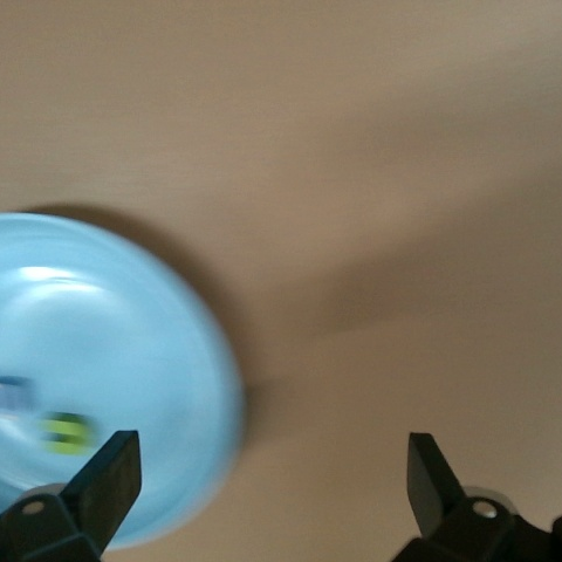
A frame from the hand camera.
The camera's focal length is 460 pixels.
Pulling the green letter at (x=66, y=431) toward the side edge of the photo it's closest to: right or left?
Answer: left
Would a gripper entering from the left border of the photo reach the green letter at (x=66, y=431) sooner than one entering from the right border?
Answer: yes
